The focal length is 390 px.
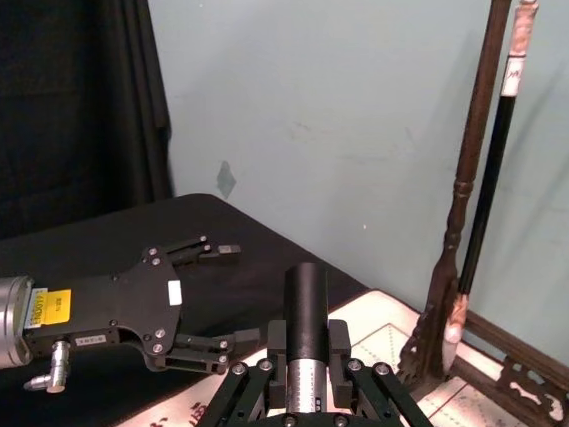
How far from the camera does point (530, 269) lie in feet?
1.172

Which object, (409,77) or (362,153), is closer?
(409,77)

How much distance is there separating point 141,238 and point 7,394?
289 millimetres

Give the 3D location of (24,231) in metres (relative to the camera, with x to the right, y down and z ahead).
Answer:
(-0.517, 0.036, 0.785)

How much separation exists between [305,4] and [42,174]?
0.615m

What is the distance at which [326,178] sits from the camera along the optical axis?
0.538 m

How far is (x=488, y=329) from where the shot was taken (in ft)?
0.932

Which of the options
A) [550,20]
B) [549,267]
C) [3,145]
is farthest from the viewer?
[3,145]

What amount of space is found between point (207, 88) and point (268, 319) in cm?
46.7

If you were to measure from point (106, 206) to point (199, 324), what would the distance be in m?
0.574

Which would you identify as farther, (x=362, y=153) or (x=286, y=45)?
(x=286, y=45)

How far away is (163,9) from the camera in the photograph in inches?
30.64

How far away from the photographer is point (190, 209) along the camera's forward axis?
27.67 inches

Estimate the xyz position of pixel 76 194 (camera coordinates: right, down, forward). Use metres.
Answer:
(-0.444, -0.041, 0.841)

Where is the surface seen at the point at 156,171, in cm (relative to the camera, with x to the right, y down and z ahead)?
(-29.7, -9.8, 91.4)

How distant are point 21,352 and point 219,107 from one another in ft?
1.776

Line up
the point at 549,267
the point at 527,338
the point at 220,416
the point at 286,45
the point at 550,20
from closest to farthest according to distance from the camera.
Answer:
the point at 220,416 < the point at 550,20 < the point at 549,267 < the point at 527,338 < the point at 286,45

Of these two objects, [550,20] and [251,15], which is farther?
[251,15]

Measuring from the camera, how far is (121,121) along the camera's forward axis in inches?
33.20

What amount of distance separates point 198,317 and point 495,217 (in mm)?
330

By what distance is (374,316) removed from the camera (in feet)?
1.474

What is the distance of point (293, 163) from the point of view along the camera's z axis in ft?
1.922

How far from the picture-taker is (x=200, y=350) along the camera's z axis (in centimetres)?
26.3
